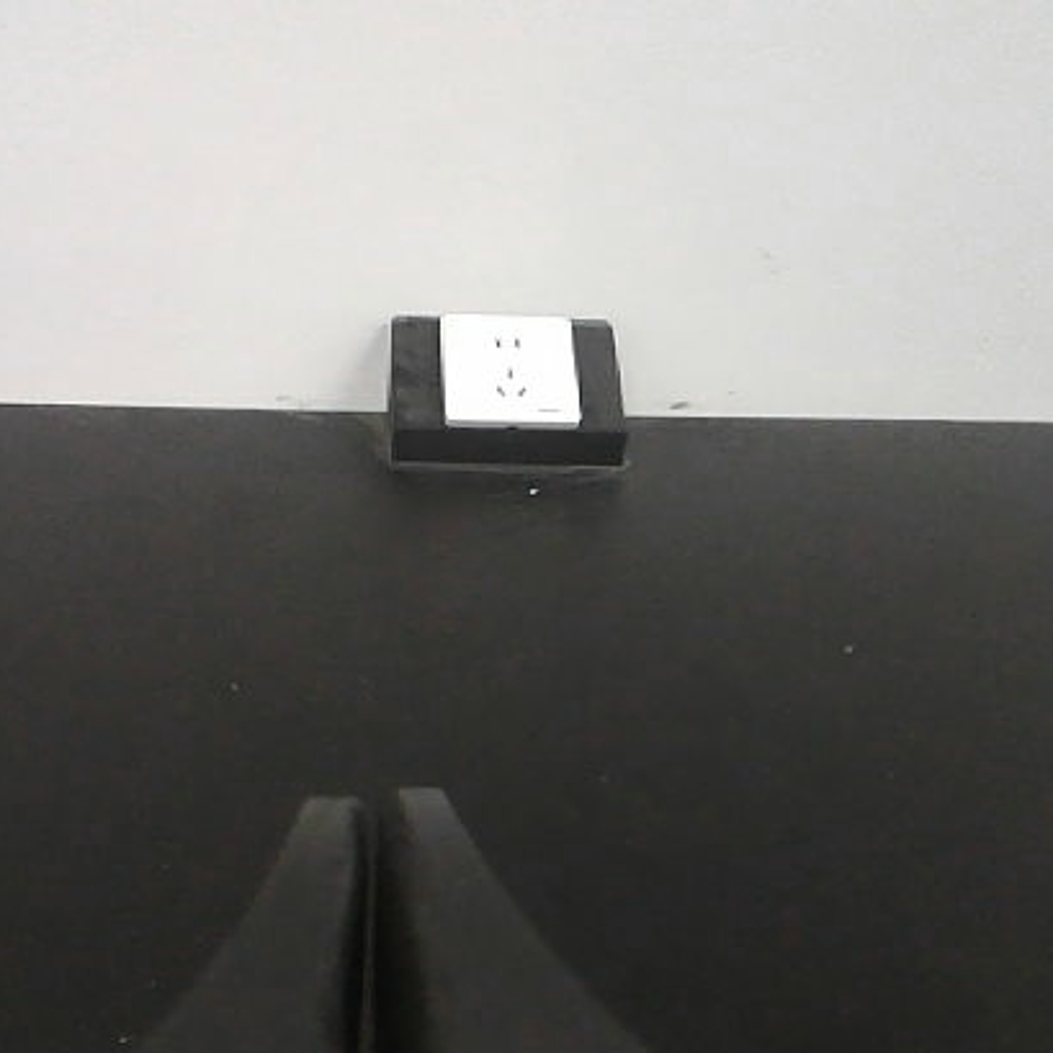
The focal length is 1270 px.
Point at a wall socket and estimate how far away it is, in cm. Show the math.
Location: (505, 366)
Edges: (441, 370), (575, 370)
Apparent size = 575 - 441 = 134 px
Physical size ≈ 8.6 cm
Distance from the camera = focal length × physical size / apparent size = 1270 × 8.6 / 134 = 81.5 cm
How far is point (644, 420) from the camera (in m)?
0.87
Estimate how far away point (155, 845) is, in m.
0.47
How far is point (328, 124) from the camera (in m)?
0.79
